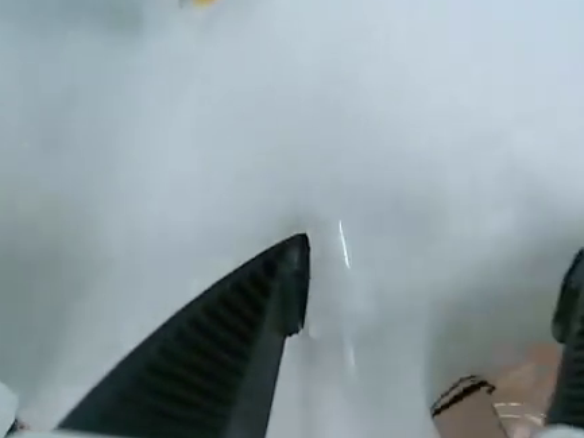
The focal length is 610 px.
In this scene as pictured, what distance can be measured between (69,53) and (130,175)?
6.7 cm

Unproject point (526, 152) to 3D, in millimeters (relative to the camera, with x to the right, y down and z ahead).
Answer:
(112, -31, 280)

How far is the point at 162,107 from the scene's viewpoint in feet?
0.86

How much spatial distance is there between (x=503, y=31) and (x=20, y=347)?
0.27 meters

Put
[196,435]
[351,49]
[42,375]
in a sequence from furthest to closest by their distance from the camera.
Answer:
[351,49], [42,375], [196,435]

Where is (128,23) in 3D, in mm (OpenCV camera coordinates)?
(-73, -88, 281)

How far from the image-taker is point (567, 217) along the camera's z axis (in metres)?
0.27

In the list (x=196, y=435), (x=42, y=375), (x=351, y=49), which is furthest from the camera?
(x=351, y=49)

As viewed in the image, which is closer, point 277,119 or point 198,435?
point 198,435

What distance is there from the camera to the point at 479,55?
1.001ft

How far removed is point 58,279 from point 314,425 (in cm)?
10.2

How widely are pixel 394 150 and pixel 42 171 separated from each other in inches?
5.63

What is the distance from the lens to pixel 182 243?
9.25 inches

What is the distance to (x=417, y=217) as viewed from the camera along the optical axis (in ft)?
0.83

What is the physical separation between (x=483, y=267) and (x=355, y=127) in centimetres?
8.4

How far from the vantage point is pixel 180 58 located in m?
0.28

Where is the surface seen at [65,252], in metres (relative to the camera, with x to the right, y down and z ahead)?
(-0.080, 0.012, 0.227)

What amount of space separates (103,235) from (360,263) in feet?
0.32

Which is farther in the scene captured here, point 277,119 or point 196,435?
point 277,119

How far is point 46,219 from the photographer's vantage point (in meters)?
0.23

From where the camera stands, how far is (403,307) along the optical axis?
0.770 ft

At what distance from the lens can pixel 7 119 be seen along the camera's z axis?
249 mm

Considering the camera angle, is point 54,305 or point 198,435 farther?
point 54,305
